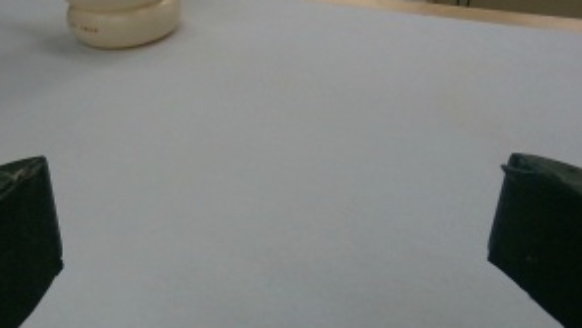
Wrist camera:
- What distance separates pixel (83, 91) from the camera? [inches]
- 12.2 in
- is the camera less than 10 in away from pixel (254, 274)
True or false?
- True
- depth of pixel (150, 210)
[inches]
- 8.3 in
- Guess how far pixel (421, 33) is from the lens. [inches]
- 15.3 in
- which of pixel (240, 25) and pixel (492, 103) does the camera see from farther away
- Pixel (240, 25)
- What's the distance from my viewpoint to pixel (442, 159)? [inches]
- 9.6 in
